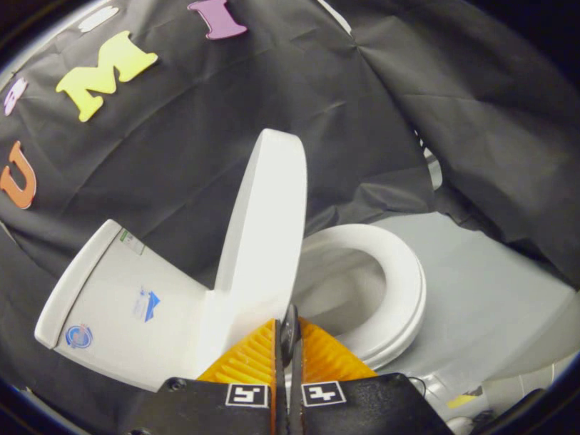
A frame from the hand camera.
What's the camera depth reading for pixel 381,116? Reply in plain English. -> Around 81.5 cm.
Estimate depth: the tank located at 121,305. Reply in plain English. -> Depth: 30.1 cm.
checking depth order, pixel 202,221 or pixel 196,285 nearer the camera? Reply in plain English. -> Pretty sure it's pixel 196,285.
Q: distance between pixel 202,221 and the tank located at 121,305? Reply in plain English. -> Close to 72.6 cm.
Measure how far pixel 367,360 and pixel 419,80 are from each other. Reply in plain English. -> The distance is about 81.9 cm.
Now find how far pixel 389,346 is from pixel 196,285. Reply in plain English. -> roughly 49.5 cm
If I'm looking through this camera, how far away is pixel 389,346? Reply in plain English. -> I'd say 24.7 cm.
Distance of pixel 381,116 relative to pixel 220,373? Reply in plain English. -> Approximately 101.8 cm.
